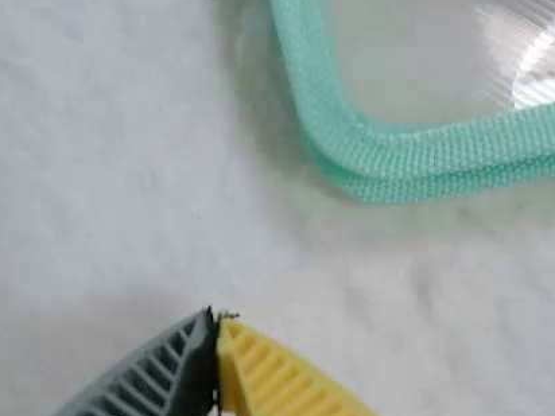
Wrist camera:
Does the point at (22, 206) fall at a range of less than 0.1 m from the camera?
no
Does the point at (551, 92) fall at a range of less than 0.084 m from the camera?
no
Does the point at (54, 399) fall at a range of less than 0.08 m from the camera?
no
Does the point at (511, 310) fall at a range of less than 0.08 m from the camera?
no
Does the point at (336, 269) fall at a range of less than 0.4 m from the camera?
yes
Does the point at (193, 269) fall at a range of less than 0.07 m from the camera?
no
